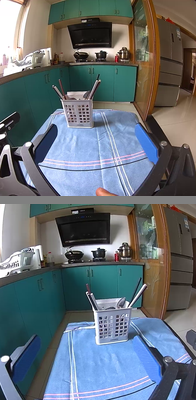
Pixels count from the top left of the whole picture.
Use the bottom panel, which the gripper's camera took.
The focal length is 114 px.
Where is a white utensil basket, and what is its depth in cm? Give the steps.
Pixel: (112, 328)
Endpoints: (94, 322), (130, 319)
Size in the image = sqrt((130 - 94)**2 + (322 - 319)**2) = 36 px
Real size ~ 13.7 cm
Depth = focal length * real size / size in the image = 114 * 13.7 / 36 = 43.4 cm
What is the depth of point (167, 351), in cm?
33.9
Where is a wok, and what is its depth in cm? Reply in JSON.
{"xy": [74, 254], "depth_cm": 171.0}
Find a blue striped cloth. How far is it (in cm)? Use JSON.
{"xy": [105, 370], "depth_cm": 32.3}
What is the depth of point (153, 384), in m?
0.230
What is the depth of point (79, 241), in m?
1.900
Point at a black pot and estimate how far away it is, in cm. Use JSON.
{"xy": [98, 253], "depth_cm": 175.8}
